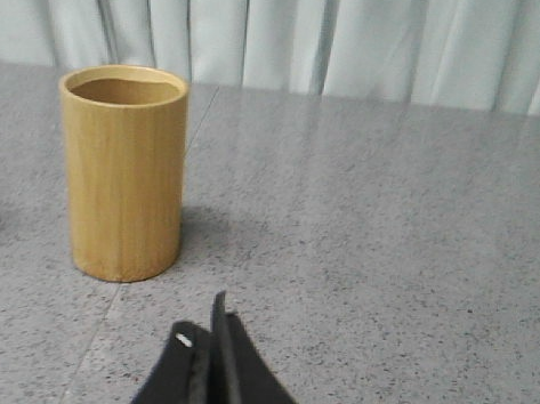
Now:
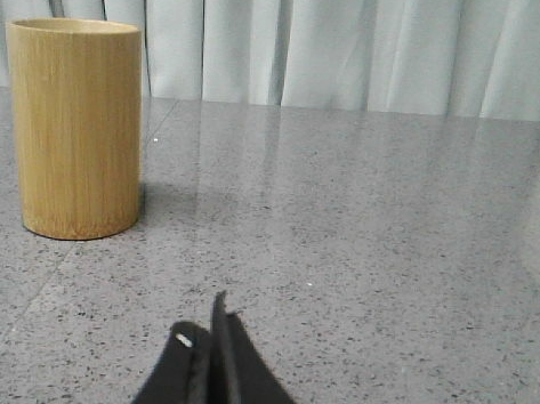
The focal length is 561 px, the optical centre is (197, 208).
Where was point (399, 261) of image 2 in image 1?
[425, 318]
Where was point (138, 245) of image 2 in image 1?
[178, 290]
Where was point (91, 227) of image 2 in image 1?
[135, 271]
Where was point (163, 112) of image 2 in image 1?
[204, 104]
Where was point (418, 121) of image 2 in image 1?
[463, 119]
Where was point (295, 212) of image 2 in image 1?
[328, 249]
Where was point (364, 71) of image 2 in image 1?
[412, 62]
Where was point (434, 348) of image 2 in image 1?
out of view
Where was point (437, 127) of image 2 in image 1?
[483, 128]
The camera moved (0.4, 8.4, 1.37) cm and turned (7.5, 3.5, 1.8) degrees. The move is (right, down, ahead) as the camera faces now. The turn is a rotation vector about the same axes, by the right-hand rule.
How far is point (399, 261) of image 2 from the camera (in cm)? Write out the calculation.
Match in image 1: (425, 318)
Lens distortion: small
With the camera's turn undone = (425, 318) rotated by (-7.5, -3.5, -1.8) degrees = (397, 386)
Shift in y = 386 − 261 = 125 px
Pixels from centre = 386 − 208 = 178 px
Depth = (focal length × move down − pixels from centre × move ahead) ÷ shift = (561 × 8.4 − 178 × 1.37) ÷ 125 = (4712.4 − 243.86) ÷ 125 = 4468.54 ÷ 125 = 35.7 cm
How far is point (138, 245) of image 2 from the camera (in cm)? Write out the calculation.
Match in image 1: (178, 290)
Lens distortion: small
With the camera's turn undone = (178, 290) rotated by (-7.5, -3.5, -1.8) degrees = (146, 369)
Shift in y = 369 − 245 = 124 px
Pixels from centre = 369 − 208 = 161 px
Depth = (focal length × move down − pixels from centre × move ahead) ÷ shift = (561 × 8.4 − 161 × 1.37) ÷ 124 = (4712.4 − 220.57) ÷ 124 = 4491.83 ÷ 124 = 36.2 cm
